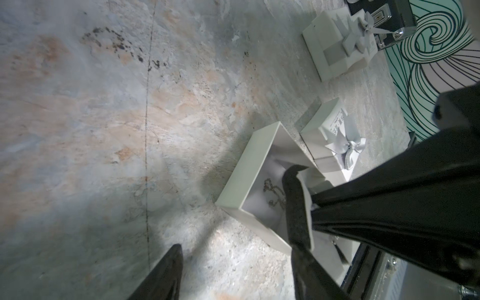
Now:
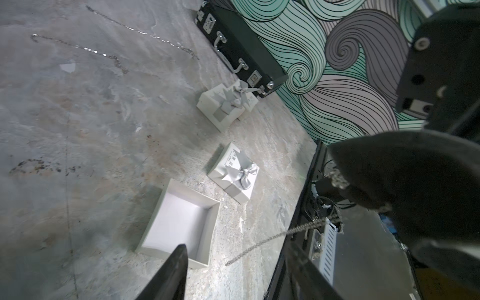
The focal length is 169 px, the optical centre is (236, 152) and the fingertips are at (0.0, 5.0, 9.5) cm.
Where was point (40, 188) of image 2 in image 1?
[117, 77]
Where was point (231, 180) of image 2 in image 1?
[334, 150]
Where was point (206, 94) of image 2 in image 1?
[328, 14]
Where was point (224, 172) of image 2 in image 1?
[328, 137]
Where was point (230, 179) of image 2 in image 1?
[334, 149]
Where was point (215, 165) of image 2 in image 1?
[314, 124]
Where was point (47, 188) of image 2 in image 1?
[125, 80]
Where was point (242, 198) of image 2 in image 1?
[337, 178]
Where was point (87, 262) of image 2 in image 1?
[162, 199]
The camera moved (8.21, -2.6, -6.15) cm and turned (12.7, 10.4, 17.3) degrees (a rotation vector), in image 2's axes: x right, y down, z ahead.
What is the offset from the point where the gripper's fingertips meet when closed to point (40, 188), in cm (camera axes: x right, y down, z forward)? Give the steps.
In image 1: (117, 77)
Lens distortion: small, but non-square pixels can throw off triangulation
Depth ≈ 15.5 cm
Right of the camera ≈ -18.1 cm
Down from the camera ≈ 3.1 cm
From the fingertips = (right, down, depth) - fingertips = (-18.1, 3.1, 15.5) - (0.0, 5.0, 9.5) = (-18.1, -1.9, 6.0) cm
Is that point where the fingertips would close? no
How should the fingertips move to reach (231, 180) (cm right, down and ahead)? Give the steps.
In image 1: (334, 150)
Lens distortion: small
With the camera's turn undone = (334, 150) rotated by (-12.7, -10.4, -17.3) degrees = (298, 163)
Shift in x = 298 - 231 = 67 px
Pixels from centre = 298 - 236 = 62 px
Depth = (focal length × move right - pixels from centre × move ahead) / shift = (169 × 8.21 - 62 × (-6.15)) / 67 = (1387.49 - (-381.3)) / 67 = 1768.79 / 67 = 26.4 cm
Right of the camera ≈ -0.9 cm
Down from the camera ≈ 4.0 cm
From the fingertips = (right, down, depth) - fingertips = (-0.9, 4.0, 26.4) - (0.0, 5.0, 9.5) = (-0.9, -1.0, 16.9) cm
Is that point where the fingertips would close? no
